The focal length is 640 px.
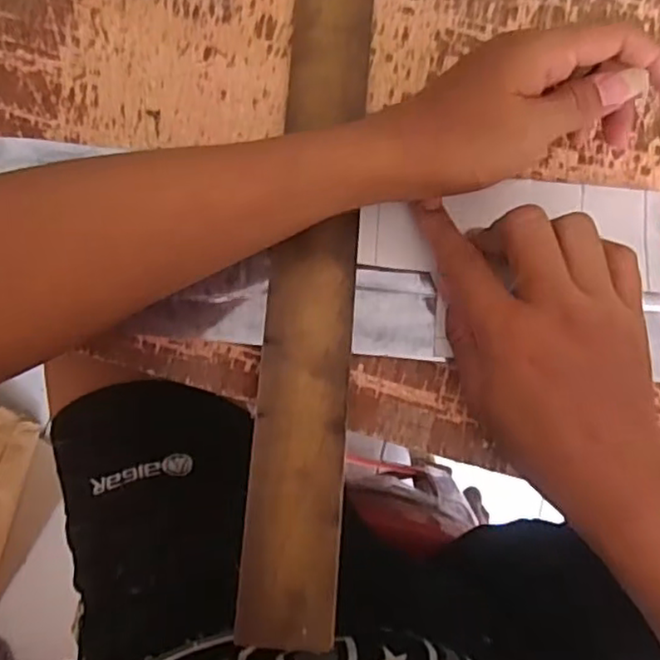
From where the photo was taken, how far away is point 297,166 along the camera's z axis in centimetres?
29.6

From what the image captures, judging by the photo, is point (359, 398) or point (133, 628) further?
point (133, 628)

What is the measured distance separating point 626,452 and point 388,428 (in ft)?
0.379

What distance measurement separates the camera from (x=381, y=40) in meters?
0.382

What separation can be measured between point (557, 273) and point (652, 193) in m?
0.112

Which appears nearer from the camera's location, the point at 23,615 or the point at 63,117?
the point at 63,117

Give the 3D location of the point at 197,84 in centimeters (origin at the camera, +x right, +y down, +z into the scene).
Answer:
(-7.9, -14.7, 37.3)

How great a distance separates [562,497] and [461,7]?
28.9 cm

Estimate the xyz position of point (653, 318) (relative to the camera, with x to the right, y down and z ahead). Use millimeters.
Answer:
(180, -7, 364)

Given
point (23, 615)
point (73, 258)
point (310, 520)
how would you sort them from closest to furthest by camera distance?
point (73, 258)
point (310, 520)
point (23, 615)

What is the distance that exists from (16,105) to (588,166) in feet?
1.115

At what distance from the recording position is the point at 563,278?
30.5cm

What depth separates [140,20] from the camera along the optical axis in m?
0.377

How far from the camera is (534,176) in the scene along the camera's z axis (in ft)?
1.232

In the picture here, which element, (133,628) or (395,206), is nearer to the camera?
(395,206)

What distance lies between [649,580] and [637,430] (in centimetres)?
6.8

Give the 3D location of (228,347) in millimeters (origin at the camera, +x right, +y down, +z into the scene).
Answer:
(-56, 9, 356)

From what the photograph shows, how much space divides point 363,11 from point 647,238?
0.215 metres

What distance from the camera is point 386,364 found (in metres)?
0.357

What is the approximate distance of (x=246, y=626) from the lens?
1.072 feet

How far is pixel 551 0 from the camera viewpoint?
389 millimetres

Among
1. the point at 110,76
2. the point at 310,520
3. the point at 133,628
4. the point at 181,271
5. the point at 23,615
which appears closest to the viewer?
the point at 181,271

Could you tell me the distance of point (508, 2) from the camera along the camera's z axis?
388mm
